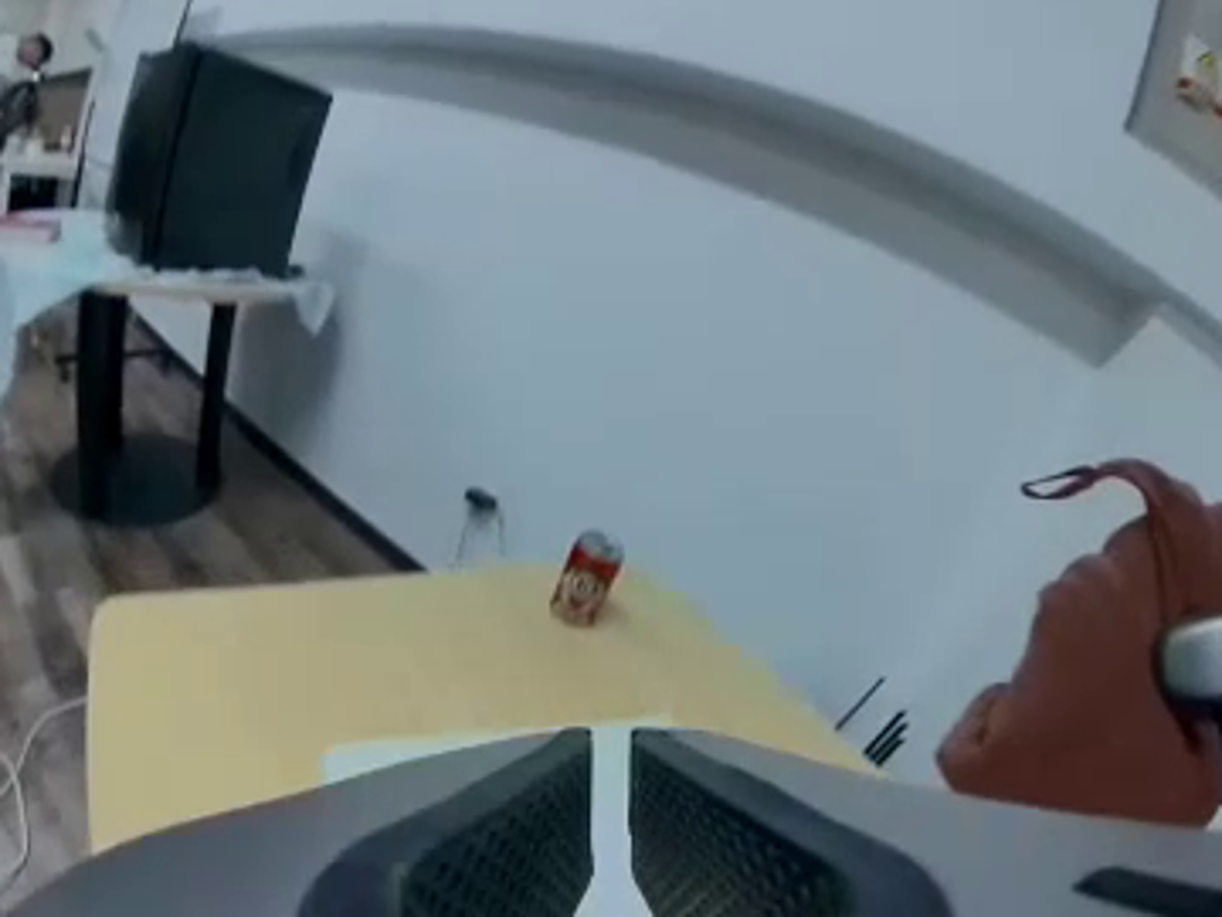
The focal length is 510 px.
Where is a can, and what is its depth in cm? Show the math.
Pixel: (592, 565)
Endpoints: (566, 618), (606, 539)
Apparent size = √((606 - 566)² + (618 - 539)²) = 89 px
Real size ≈ 9.2 cm
Depth = focal length × real size / apparent size = 510 × 9.2 / 89 = 52.7 cm
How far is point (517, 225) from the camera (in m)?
1.207
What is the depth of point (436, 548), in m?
1.473
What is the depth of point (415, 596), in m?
0.463
